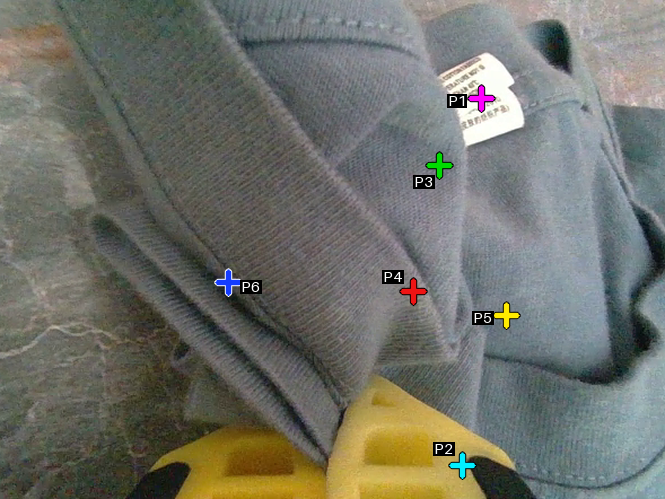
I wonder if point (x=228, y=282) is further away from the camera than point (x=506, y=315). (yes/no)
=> no
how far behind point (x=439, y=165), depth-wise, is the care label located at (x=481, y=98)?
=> 22 millimetres
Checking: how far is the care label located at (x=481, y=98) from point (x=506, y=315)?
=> 57 millimetres
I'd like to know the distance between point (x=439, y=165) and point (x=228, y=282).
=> 46 millimetres
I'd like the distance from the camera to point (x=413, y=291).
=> 79 millimetres
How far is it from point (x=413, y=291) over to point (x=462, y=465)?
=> 28 millimetres
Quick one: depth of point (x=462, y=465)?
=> 63 millimetres
